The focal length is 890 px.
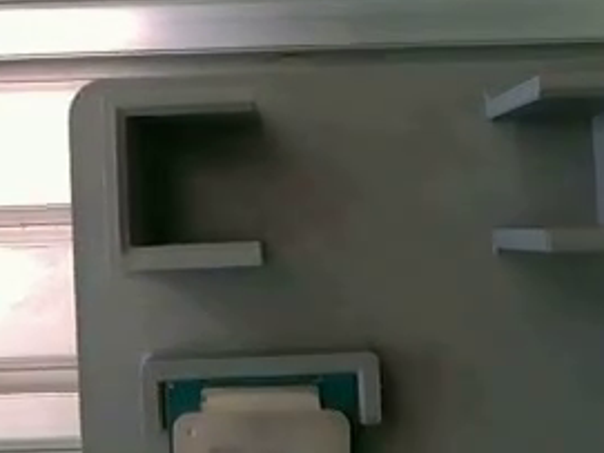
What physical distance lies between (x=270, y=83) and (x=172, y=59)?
27 millimetres

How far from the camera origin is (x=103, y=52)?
23.1cm

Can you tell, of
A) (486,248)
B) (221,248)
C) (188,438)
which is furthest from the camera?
(486,248)

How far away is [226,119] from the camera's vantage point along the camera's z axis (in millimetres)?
210

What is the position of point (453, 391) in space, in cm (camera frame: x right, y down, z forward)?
(3.9, 4.2, 23.2)

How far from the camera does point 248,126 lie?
0.743 ft

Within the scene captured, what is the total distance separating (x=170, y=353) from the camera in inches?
8.91

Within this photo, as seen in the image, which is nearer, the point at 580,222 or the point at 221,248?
the point at 221,248

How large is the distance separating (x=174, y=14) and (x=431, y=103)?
71 millimetres

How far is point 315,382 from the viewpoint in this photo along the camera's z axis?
0.218 metres

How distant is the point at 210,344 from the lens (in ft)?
0.746

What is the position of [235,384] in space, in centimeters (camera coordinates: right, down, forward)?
(-1.7, 3.9, 21.7)

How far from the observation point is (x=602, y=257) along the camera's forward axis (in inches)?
9.24

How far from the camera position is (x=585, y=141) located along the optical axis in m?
0.233

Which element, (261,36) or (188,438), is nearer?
(188,438)

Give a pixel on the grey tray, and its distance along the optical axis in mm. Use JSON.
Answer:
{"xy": [489, 389], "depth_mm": 233}

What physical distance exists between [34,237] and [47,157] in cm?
2.2

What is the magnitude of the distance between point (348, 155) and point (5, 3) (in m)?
0.100
